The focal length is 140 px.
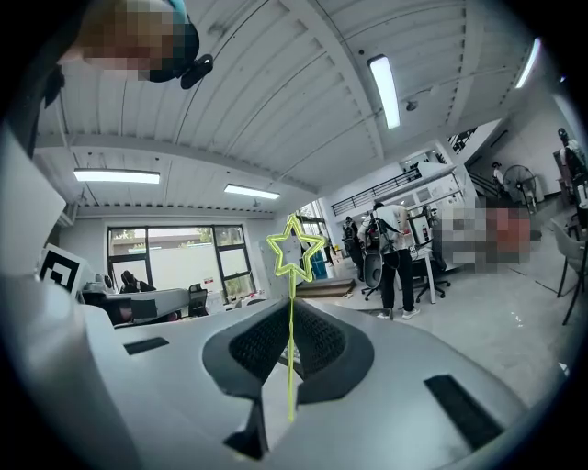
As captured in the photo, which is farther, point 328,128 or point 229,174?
point 229,174

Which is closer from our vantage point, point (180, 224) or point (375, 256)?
point (375, 256)

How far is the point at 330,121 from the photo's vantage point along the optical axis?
1.617 meters

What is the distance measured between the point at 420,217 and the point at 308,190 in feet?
8.007

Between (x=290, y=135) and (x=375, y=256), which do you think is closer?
(x=375, y=256)

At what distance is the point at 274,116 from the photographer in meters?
1.366

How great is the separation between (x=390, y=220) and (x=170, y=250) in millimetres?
4216

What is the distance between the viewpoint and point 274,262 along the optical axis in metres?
3.727

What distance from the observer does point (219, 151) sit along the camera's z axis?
1.623 metres

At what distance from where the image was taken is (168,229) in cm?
259.5

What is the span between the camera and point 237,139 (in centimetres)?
153.3

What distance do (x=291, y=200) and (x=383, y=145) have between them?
9.185ft

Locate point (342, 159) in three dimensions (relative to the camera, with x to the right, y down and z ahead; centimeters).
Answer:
(99.2, -152.9, 260.8)

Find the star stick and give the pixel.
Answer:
(291, 312)

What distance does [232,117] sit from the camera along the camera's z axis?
47.85 inches

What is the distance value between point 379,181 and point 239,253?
276.41 inches

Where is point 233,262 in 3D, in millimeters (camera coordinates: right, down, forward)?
(-1682, 826, 3580)

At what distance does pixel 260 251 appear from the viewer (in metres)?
3.528
